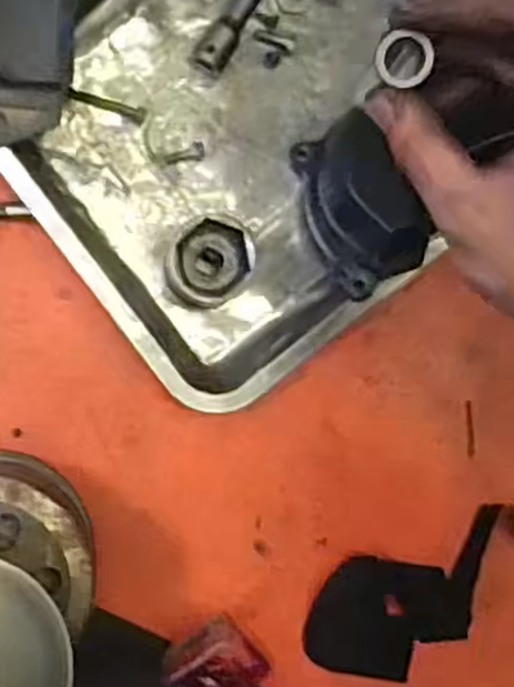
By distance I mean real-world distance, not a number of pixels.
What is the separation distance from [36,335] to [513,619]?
394 mm

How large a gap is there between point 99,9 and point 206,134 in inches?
3.79

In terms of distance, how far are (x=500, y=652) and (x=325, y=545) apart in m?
0.159

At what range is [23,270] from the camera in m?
0.486

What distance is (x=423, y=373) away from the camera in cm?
55.0

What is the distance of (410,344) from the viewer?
21.55 inches

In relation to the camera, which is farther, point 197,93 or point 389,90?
point 197,93

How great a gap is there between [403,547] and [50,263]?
31.0 centimetres

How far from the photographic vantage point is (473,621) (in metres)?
0.574

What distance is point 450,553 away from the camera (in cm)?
55.7

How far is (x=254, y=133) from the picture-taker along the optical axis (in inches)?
20.36

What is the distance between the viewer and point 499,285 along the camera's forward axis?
1.070ft

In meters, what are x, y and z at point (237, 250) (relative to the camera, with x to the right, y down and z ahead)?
(-0.014, -0.053, 0.476)

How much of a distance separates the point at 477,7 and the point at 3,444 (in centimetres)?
34.9

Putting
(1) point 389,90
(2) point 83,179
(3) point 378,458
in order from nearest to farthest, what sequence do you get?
1. (1) point 389,90
2. (2) point 83,179
3. (3) point 378,458

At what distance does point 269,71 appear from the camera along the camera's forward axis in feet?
1.701

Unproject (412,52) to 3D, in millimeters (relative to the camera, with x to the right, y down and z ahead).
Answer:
(58, -113, 338)

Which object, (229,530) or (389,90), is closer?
(389,90)

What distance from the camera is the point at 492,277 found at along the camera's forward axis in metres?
0.327

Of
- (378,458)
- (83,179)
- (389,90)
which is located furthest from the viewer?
(378,458)

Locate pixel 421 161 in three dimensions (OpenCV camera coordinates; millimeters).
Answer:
(61, -69, 328)

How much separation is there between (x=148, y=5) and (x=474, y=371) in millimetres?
316
